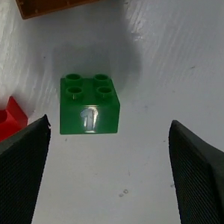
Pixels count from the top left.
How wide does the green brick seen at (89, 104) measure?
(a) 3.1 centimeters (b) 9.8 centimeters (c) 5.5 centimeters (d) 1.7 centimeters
a
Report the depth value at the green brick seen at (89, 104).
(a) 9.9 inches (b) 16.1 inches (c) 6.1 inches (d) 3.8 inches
c
